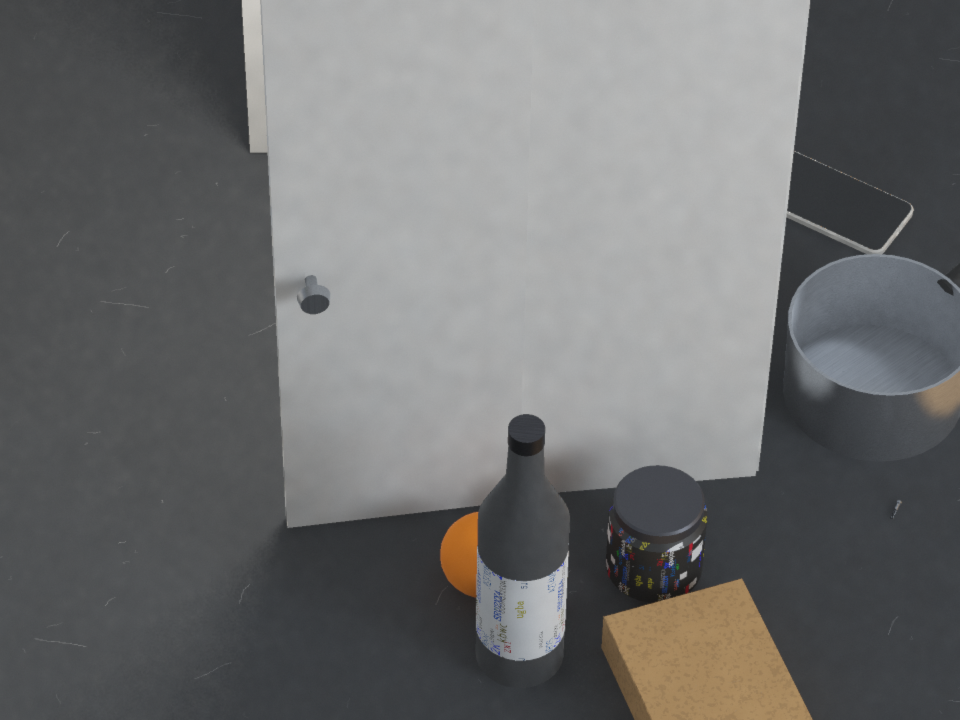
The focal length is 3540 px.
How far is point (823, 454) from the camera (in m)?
3.199
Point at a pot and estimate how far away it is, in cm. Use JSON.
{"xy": [875, 357], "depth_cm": 327.1}
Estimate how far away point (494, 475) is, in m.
3.124
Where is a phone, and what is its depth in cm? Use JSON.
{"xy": [844, 206], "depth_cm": 339.1}
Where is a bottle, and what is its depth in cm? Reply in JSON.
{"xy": [522, 566], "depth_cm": 289.7}
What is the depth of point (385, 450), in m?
3.074
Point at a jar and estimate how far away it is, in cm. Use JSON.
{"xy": [656, 534], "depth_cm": 301.4}
